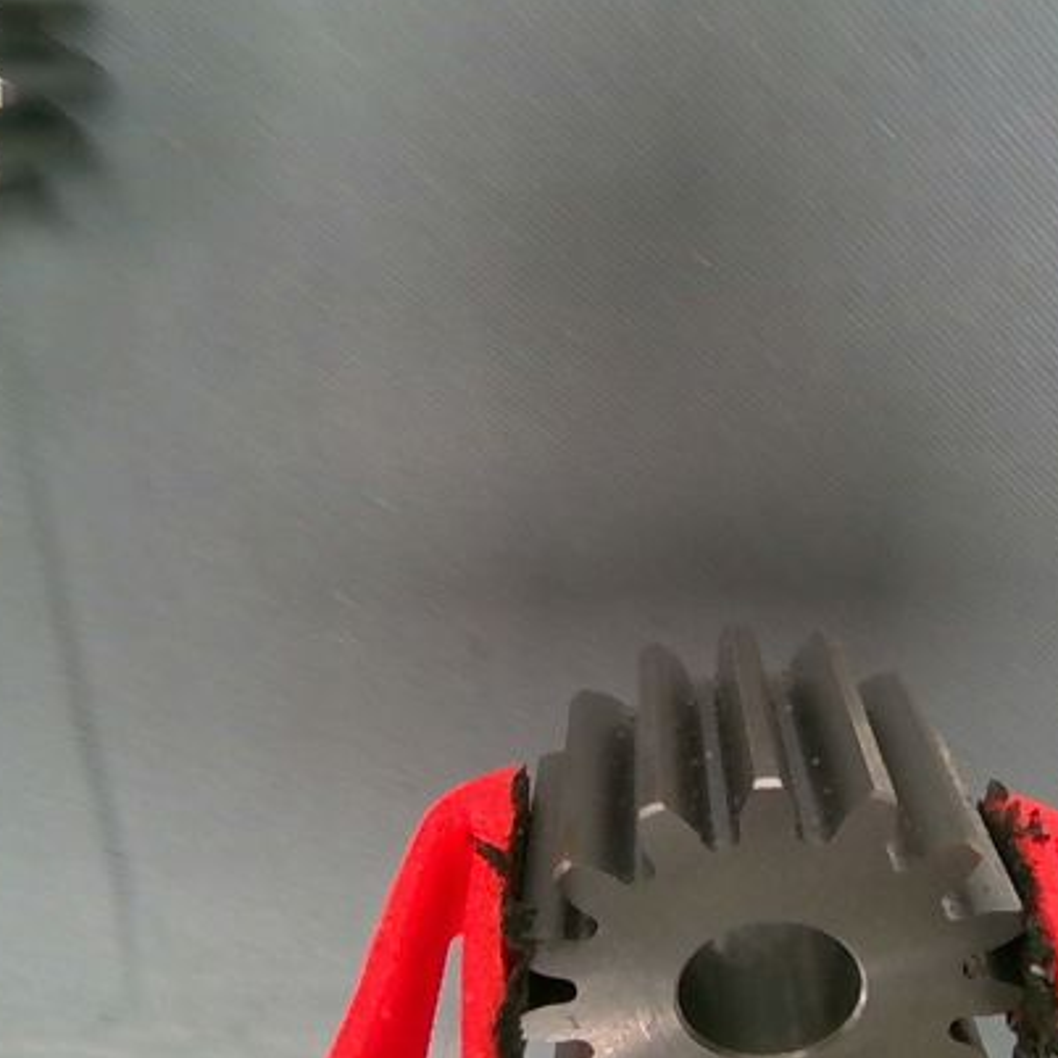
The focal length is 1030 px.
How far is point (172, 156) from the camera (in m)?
0.150
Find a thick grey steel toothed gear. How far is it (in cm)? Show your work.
Location: (772, 898)
Opposite edges: (525, 894), (1014, 894)
Size in the image = 1014 - 525 = 489 px
Real size ≈ 3.9 cm
Distance = focal length * real size / size in the image = 1030 * 3.9 / 489 = 8.2 cm
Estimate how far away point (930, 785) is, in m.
0.084
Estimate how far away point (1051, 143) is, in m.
0.155
